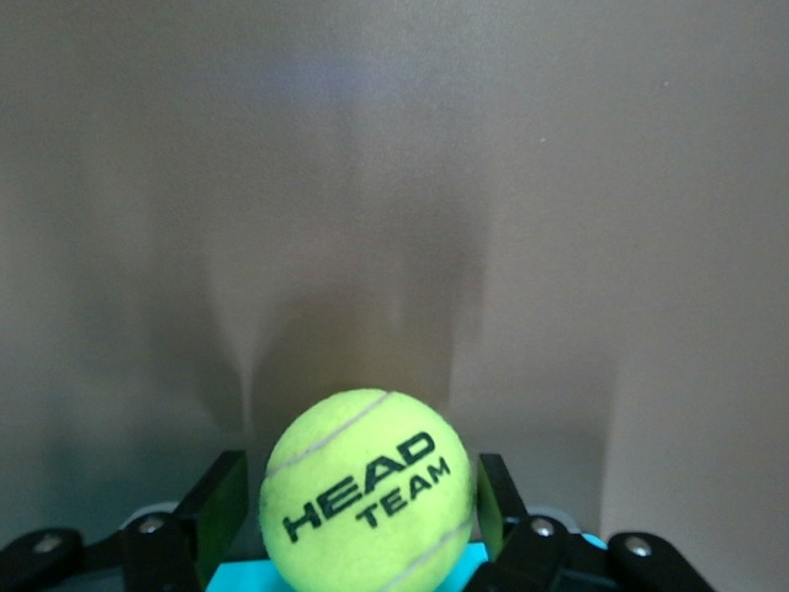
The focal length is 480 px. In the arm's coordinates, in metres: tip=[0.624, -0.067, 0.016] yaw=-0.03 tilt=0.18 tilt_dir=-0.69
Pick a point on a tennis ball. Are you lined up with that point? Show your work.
Tennis ball: at (367, 486)
Going straight down, the gripper lands at: (366, 471)
Error right in the image ~ -0.001 m
Error up in the image ~ 0.016 m, ignoring height (the point only appears below the landing spot because of the viewpoint)
Image right, in the arm's axes = (cos(yaw), sin(yaw)) = (cos(-0.03), sin(-0.03)) = (1.000, -0.030)
Image up, in the arm's axes = (-sin(yaw), cos(yaw)) = (0.030, 1.000)
Move = error right * image right + error up * image up = -0.001 * (1.000, -0.030) + 0.016 * (0.030, 1.000) = (-0.001, 0.016) m
Goal = tip + move = (0.624, -0.067) + (-0.001, 0.016) = (0.623, -0.051) m
Length of the move = sqrt((-0.001)**2 + 0.016**2) = 0.016 m
Lined up (within 0.02 m)? 0.016 < 0.02, so yes
